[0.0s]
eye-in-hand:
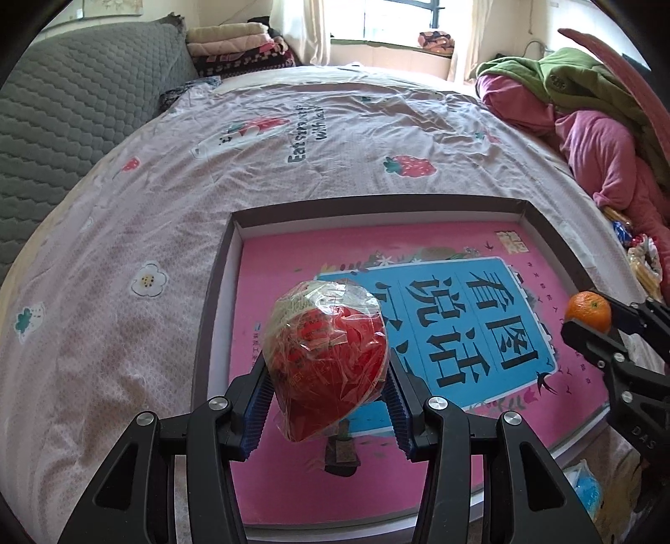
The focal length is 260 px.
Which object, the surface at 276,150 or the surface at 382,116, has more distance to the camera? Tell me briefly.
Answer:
The surface at 382,116, by depth.
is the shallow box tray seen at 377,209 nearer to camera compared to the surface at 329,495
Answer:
nope
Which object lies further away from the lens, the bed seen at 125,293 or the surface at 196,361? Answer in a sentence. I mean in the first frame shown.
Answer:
The farther one is the bed seen at 125,293.
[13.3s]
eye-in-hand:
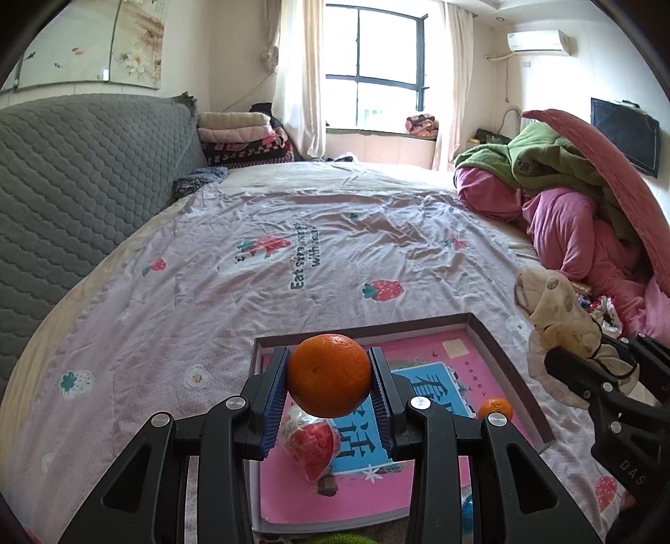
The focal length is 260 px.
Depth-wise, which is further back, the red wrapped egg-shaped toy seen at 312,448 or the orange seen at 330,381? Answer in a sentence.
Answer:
The red wrapped egg-shaped toy lies farther out.
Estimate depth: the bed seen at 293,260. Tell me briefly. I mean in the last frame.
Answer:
Close to 19.6 in.
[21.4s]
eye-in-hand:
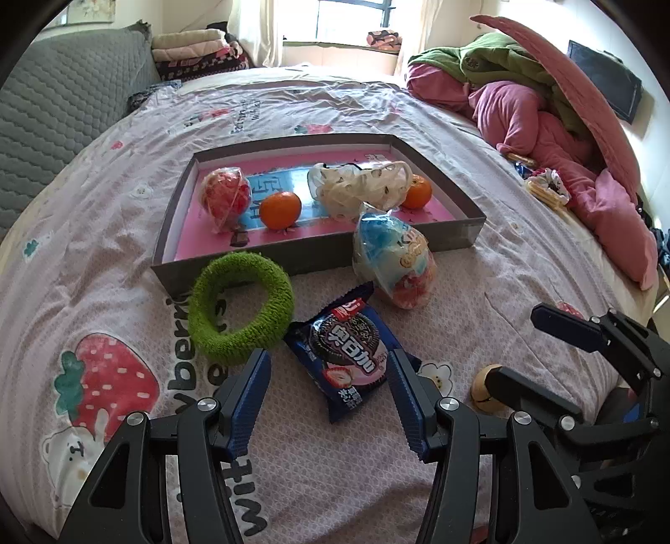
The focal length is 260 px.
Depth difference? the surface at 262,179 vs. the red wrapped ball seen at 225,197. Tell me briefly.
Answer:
3.6 in, approximately.
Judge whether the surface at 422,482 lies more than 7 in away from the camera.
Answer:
nope
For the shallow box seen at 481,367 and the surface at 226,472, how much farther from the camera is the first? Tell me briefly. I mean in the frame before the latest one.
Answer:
Around 9.4 in deeper.
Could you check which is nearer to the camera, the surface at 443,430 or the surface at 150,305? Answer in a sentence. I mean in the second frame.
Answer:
Pretty sure it's the surface at 443,430.
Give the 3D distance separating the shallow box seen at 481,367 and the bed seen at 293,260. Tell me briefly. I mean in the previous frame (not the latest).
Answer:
Roughly 14.9 in in a straight line.
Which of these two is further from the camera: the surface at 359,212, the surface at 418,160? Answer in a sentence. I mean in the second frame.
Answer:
I think the surface at 418,160.
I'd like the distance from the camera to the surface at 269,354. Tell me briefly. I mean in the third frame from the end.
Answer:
3.6 in or so.
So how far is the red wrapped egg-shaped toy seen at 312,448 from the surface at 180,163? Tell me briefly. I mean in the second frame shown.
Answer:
56.2 in
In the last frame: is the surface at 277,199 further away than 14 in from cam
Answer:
nope
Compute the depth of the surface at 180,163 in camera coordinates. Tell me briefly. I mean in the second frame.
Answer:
About 42.7 in from the camera.
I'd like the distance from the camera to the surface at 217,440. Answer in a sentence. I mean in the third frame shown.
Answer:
The camera is 2.5 in from the surface at 217,440.
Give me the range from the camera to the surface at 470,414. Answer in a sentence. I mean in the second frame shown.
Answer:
It's roughly 9.2 in from the lens.
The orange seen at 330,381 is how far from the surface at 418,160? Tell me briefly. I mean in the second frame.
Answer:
Just about 123.0 in.
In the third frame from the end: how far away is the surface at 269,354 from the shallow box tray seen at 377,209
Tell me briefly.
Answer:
Approximately 6.5 in.
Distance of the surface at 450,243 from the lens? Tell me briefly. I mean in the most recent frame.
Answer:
Roughly 9.1 in from the viewpoint.
